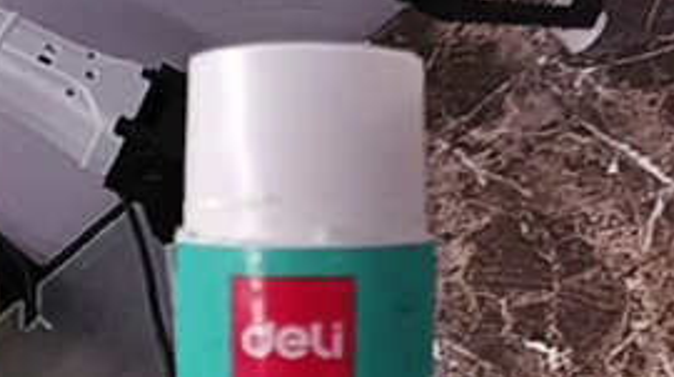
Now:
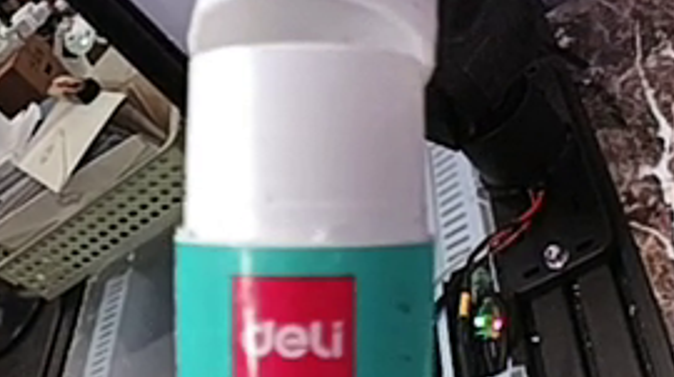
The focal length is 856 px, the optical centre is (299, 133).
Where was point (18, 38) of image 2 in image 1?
out of view
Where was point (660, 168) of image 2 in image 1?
hidden
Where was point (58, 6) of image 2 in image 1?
out of view
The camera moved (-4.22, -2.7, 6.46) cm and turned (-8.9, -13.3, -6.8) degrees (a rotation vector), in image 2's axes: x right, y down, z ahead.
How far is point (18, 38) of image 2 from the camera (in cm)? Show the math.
In image 1: out of view, so can't triangulate
Estimated depth ≈ 115.5 cm
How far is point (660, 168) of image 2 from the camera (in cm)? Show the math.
In image 1: hidden, so can't triangulate
Estimated depth ≈ 47.2 cm
